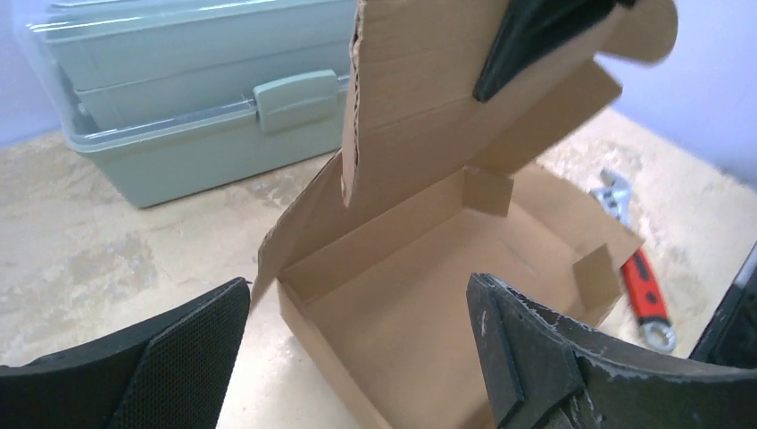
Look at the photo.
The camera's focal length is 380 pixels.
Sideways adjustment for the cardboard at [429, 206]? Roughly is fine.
Looks like 2 in to the right.
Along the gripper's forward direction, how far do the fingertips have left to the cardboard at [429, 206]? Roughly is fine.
8 in more.
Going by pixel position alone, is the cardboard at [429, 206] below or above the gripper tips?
The cardboard at [429, 206] appears above the gripper tips in the photo.
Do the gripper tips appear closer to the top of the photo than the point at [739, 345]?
Yes.
